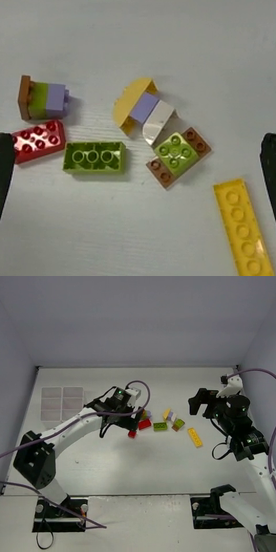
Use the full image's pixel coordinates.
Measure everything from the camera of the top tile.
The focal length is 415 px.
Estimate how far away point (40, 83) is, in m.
0.466
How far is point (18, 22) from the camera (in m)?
0.560
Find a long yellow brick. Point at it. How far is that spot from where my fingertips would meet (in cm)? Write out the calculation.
Where the fingertips would meet: pixel (135, 142), depth ≈ 14.9 cm
Long yellow brick: pixel (243, 233), depth ≈ 38.6 cm
Forward = object depth - fingertip depth = 38.6 - 14.9 = 23.7 cm
Right of the fingertips ≈ 10.1 cm
Down from the fingertips ≈ 11.9 cm
Straight-line distance = sqrt(forward^2 + right^2 + down^2) = sqrt(23.7^2 + 10.1^2 + 11.9^2) = 28.4 cm
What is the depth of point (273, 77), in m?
0.448
